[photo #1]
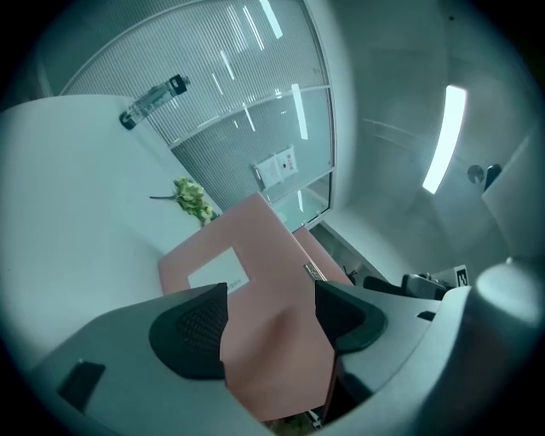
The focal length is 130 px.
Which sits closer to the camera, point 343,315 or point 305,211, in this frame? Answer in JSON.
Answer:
{"result": "point 343,315"}
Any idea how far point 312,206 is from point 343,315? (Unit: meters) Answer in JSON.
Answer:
{"result_m": 2.44}
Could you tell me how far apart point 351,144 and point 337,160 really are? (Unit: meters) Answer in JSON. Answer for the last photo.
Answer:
{"result_m": 0.36}
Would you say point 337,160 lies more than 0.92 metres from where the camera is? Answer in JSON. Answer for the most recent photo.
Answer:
{"result": true}
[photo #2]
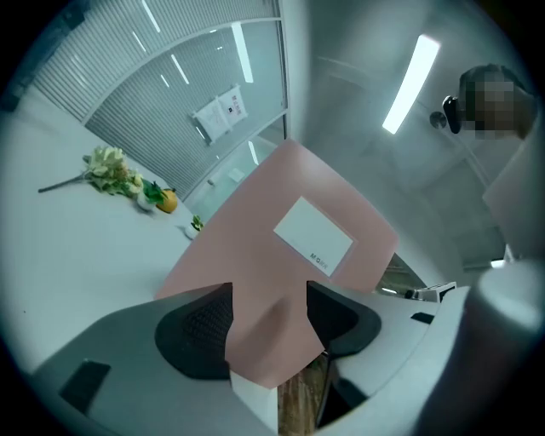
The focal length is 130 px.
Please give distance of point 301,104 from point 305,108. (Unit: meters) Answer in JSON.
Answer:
{"result_m": 0.17}
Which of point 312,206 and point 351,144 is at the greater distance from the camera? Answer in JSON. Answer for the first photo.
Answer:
{"result": "point 312,206"}
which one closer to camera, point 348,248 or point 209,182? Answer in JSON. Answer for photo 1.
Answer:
{"result": "point 209,182"}
